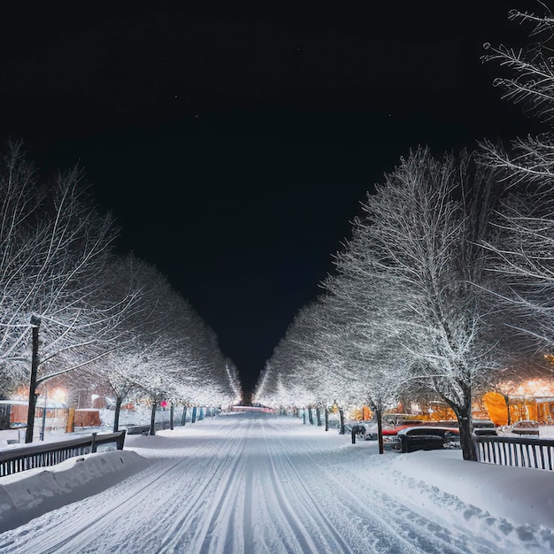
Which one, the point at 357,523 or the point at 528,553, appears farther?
the point at 357,523

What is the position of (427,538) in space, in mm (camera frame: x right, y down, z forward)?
(2413, 4183, 7727)

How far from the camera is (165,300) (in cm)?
3800

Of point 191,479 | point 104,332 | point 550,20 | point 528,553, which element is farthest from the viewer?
point 104,332

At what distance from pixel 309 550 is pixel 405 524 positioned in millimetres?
2395

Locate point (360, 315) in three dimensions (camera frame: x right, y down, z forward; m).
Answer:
(3.27, 1.50, 18.88)

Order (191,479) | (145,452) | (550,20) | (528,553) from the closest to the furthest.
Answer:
(528,553) → (550,20) → (191,479) → (145,452)

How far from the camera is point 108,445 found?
78.3ft

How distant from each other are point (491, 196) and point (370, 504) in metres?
10.1

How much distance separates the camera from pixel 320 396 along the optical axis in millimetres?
35375

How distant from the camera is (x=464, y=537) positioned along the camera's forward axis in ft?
25.4

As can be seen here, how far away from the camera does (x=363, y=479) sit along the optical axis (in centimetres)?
1416

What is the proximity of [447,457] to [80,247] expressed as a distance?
1500cm

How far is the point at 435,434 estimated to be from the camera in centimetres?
2391

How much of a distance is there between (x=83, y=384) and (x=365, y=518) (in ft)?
92.2

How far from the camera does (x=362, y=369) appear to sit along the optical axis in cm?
2116

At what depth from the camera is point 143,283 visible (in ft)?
105

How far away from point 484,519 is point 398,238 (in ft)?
29.5

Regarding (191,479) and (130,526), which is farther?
(191,479)

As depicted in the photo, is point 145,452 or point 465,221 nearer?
point 465,221

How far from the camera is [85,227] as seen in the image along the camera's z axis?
18.0 m

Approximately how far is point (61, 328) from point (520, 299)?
47.0 feet

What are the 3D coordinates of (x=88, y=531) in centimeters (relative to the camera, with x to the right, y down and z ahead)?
(-318, 430, 816)
